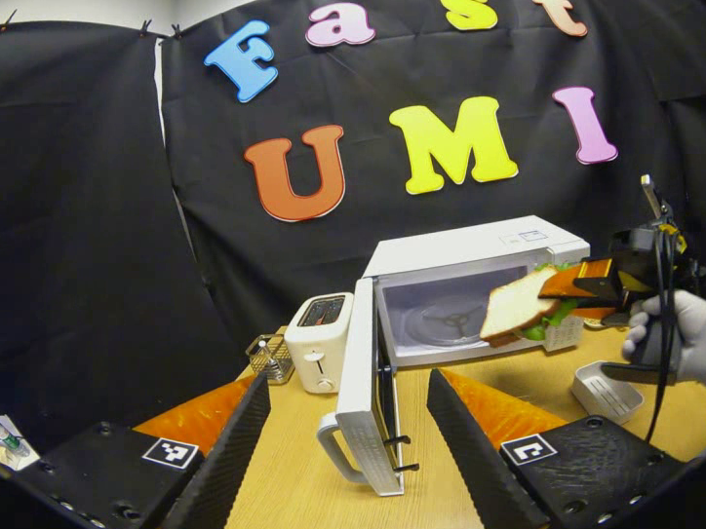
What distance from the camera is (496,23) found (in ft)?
2.033

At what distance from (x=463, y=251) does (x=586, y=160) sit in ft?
2.115

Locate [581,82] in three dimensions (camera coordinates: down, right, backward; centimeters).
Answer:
(-64.6, 74.1, -62.5)

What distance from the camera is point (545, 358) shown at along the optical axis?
0.474 metres

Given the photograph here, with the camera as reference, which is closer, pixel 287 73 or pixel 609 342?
pixel 609 342

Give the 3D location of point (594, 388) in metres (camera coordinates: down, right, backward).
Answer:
(0.234, 0.382, -0.348)

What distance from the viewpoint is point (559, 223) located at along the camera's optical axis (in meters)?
0.773

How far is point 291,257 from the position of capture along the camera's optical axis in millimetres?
890

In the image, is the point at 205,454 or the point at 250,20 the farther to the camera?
the point at 250,20

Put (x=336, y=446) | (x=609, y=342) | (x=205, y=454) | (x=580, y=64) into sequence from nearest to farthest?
(x=205, y=454)
(x=336, y=446)
(x=609, y=342)
(x=580, y=64)

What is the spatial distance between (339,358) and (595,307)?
1.300ft

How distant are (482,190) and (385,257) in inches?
16.95

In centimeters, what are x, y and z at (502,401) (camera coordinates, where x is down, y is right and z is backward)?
(6.6, 6.1, -10.7)

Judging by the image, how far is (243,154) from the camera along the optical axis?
82.6 cm

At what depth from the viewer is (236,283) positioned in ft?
3.052

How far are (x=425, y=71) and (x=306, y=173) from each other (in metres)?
0.497

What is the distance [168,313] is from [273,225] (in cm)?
43.5

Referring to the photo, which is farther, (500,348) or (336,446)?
(500,348)

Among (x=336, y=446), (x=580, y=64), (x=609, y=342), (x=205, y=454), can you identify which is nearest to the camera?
(x=205, y=454)

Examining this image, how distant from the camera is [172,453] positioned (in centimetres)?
6.6

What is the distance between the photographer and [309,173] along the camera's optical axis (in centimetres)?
83.5

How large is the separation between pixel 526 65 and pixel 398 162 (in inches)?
22.45

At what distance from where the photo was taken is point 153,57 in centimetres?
66.5
